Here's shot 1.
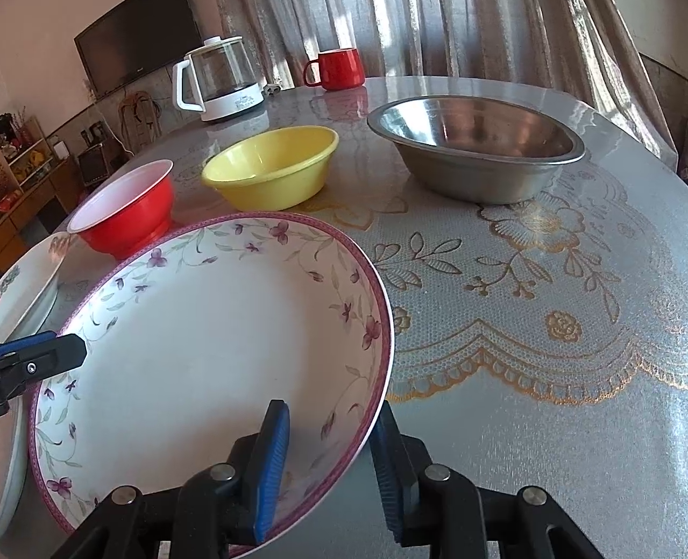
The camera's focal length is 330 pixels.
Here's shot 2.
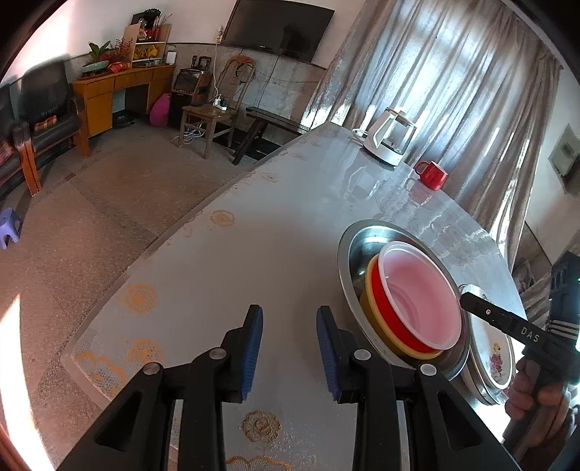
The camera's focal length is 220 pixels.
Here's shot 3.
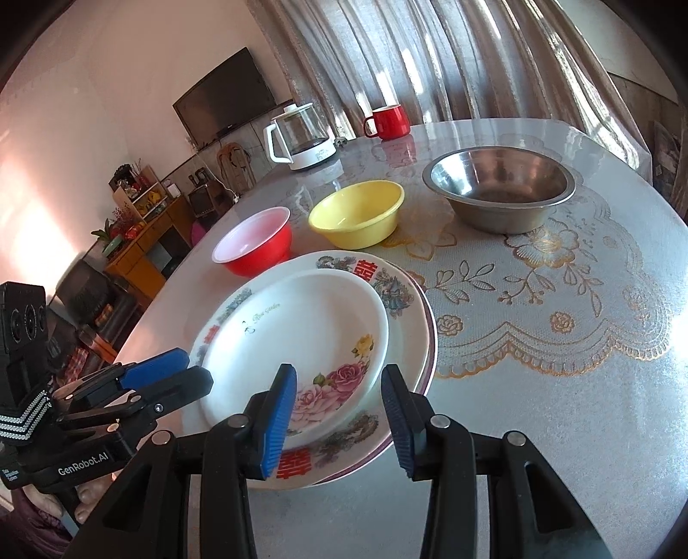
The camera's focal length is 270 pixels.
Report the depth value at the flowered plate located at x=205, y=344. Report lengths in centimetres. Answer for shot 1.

16.6 centimeters.

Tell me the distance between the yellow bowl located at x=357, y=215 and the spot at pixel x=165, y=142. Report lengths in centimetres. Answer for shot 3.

293.9 centimeters.

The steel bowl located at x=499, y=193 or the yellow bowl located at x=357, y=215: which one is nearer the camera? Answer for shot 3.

The steel bowl.

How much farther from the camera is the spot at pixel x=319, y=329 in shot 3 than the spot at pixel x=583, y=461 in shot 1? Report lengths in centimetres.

11.6 centimeters.

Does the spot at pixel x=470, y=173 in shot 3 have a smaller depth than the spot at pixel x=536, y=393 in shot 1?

No.

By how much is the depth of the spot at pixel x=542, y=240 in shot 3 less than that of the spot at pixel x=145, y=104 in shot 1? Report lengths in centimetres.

152.5 centimeters.

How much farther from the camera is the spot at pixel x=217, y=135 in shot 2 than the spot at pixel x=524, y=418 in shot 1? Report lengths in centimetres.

173.0 centimeters.

